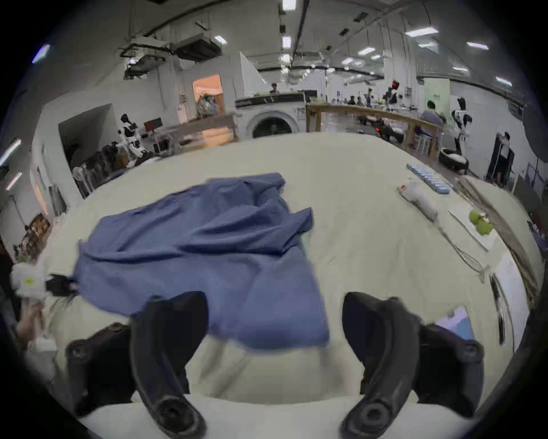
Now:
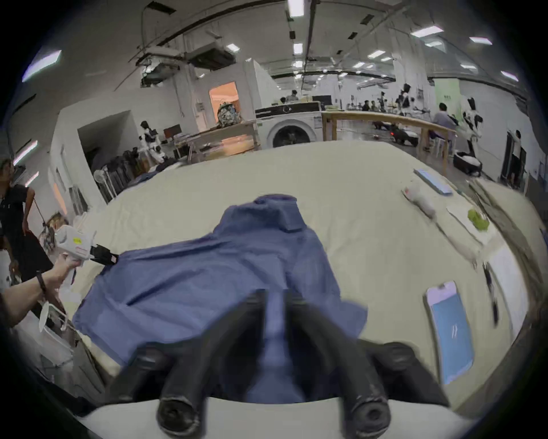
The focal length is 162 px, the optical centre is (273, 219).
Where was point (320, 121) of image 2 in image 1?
[303, 113]
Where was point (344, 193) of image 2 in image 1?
[329, 189]
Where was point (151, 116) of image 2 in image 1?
[132, 109]
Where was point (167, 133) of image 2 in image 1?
[148, 126]
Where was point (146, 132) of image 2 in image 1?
[126, 126]
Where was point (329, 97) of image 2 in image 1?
[314, 92]
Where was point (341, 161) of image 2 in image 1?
[325, 153]
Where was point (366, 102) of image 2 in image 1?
[351, 98]
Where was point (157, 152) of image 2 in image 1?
[136, 146]
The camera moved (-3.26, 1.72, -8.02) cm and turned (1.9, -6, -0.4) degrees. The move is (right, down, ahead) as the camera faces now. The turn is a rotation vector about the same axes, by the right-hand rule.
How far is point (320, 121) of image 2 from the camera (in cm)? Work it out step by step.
In image 1: (303, 113)
Lens distortion: too large to triangulate
Depth ≈ 123.8 cm
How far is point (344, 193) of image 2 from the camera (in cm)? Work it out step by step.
In image 1: (329, 189)
Lens distortion: small
Without the rotation = (329, 189) rotated by (-1.9, 6, 0.4) degrees = (349, 194)
Disparity in x = 349 − 344 = 5 px, too small to triangulate
Depth ≈ 41.7 cm
